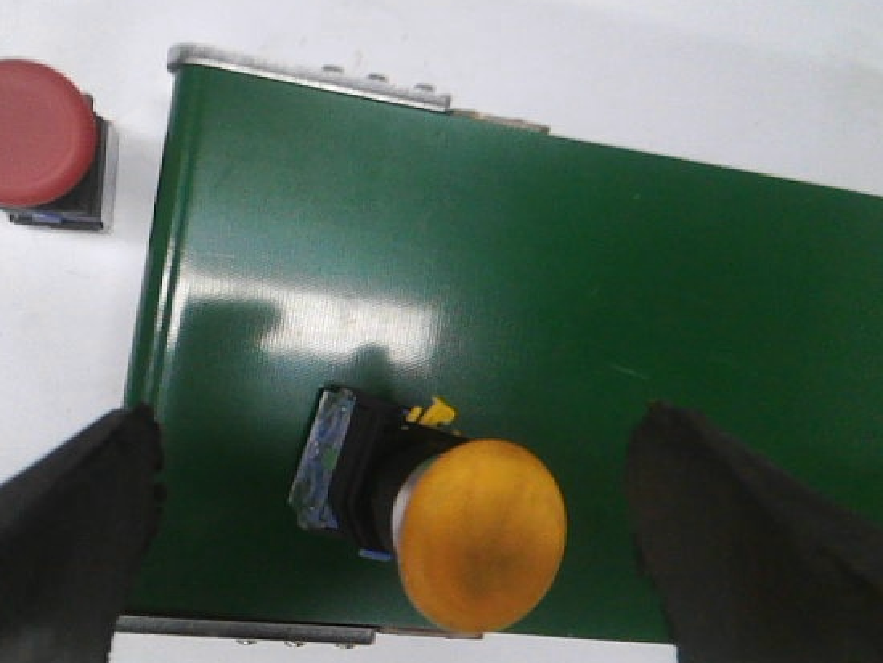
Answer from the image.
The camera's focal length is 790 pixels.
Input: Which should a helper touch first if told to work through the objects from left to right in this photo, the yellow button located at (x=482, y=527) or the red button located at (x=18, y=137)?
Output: The red button
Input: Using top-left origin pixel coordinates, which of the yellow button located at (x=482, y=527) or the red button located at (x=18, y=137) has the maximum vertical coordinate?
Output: The yellow button
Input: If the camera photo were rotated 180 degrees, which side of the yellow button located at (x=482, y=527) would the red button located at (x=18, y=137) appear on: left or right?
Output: Right
